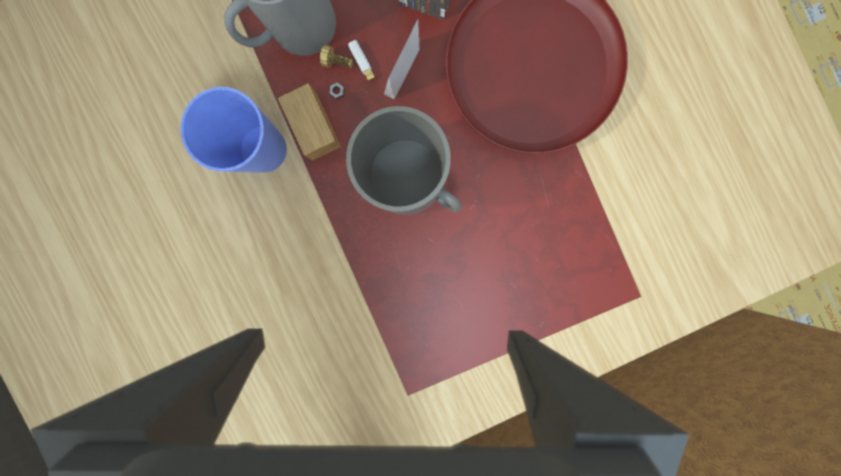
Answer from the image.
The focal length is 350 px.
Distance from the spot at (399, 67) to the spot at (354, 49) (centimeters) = 8 centimetres
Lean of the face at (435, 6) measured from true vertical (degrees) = 0 deg
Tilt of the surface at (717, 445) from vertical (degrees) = 0 deg
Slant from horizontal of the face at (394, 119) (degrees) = 90 deg
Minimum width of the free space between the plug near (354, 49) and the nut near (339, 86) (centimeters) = 3 centimetres
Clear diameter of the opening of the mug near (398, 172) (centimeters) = 9 centimetres
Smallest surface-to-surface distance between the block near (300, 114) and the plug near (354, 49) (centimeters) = 6 centimetres
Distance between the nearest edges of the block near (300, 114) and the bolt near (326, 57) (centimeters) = 3 centimetres
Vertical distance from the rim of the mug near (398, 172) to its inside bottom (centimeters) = 11 centimetres
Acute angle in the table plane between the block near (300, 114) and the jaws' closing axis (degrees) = 65 deg
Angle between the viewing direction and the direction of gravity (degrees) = 2 deg
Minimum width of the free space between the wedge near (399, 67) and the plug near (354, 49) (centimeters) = 2 centimetres
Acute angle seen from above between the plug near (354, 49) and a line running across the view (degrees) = 62 deg
